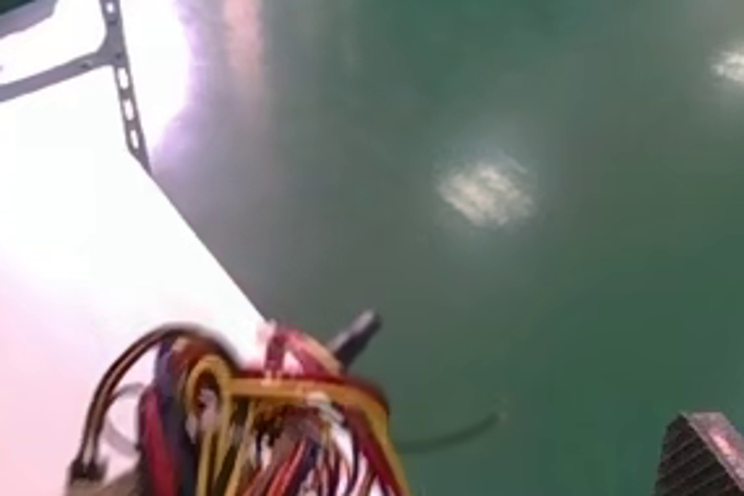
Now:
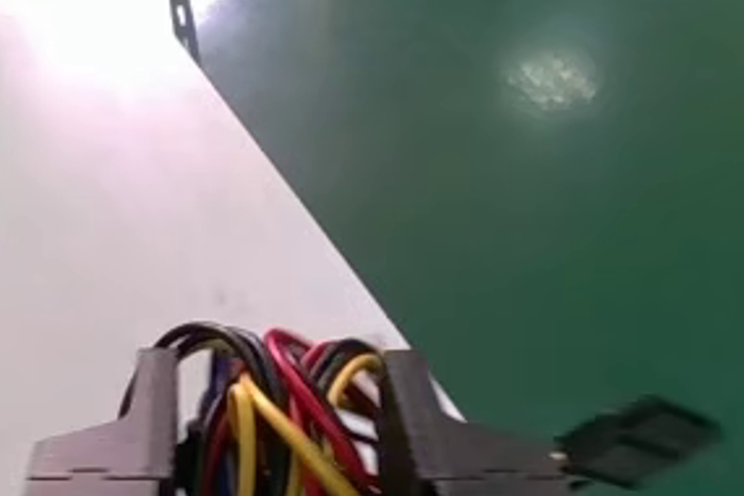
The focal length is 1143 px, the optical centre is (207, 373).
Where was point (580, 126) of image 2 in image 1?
[509, 233]
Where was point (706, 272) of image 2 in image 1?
[617, 362]
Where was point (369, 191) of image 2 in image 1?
[312, 294]
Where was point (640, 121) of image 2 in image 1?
[556, 227]
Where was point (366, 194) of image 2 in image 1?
[309, 297]
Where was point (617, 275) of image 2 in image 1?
[538, 366]
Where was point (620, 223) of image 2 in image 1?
[539, 319]
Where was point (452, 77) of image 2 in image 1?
[385, 189]
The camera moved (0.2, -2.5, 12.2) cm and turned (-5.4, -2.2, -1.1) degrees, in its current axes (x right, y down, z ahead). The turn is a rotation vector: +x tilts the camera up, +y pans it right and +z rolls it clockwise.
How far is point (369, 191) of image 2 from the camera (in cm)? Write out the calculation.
In image 1: (312, 294)
Lens distortion: small
With the camera's turn undone = (312, 294) rotated by (5.4, 2.2, 1.1) degrees = (360, 187)
Disparity in x = 360 - 369 = -9 px, too small to triangulate
Depth by eye ≈ 166.5 cm
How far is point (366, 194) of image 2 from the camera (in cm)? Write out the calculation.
In image 1: (309, 297)
Lens distortion: small
With the camera's turn undone = (309, 297) rotated by (5.4, 2.2, 1.1) degrees = (357, 190)
Disparity in x = 357 - 366 = -9 px, too small to triangulate
Depth by eye ≈ 166.0 cm
